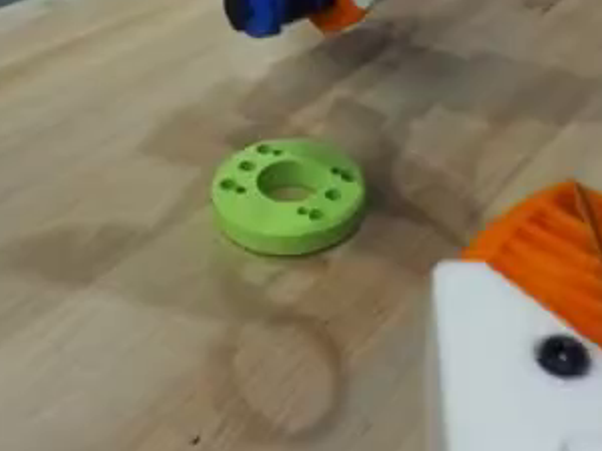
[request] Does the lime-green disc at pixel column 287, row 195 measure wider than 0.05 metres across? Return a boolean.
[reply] True
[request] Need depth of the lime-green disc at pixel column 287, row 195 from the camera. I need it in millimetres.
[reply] 438 millimetres.
